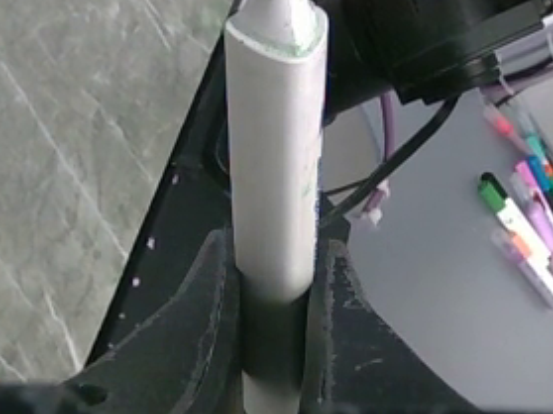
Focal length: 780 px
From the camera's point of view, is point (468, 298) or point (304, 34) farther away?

point (468, 298)

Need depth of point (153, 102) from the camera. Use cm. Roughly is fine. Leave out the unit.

37

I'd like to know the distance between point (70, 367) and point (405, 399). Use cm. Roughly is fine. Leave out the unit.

24

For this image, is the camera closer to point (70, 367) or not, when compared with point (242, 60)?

No

